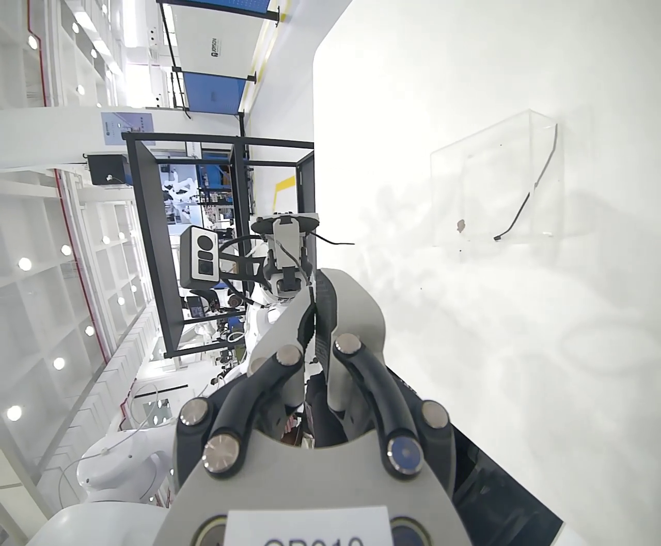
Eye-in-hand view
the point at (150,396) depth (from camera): 4.28 metres.
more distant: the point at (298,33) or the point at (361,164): The point at (298,33).
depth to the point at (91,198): 3.66 metres.
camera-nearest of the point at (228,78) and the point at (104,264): The point at (228,78).
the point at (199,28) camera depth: 2.22 metres.
